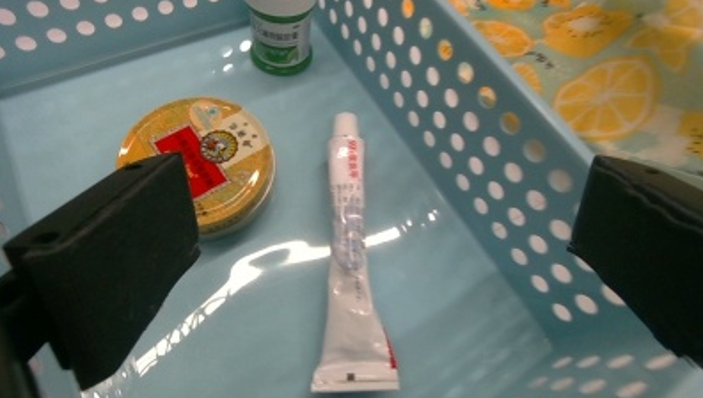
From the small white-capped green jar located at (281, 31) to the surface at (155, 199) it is 17 centimeters.
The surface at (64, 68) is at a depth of 22 centimeters.
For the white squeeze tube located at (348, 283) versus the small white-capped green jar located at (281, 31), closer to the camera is the white squeeze tube.
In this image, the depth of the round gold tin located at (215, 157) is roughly 18 centimeters.
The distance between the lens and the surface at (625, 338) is 13 centimeters.
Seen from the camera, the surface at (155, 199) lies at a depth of 7 centimeters.
